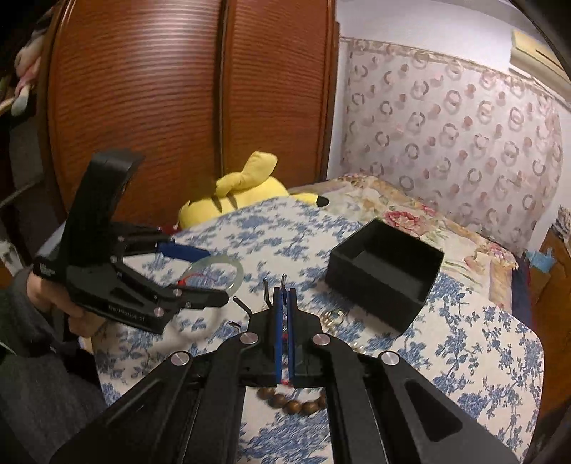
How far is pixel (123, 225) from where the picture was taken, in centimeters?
18.4 cm

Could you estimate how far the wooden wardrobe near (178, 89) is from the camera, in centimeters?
61.1 cm

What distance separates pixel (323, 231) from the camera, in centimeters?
39.9 cm

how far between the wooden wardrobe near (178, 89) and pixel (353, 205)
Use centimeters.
98.0 cm

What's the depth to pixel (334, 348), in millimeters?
72 mm

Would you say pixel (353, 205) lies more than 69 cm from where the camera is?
yes

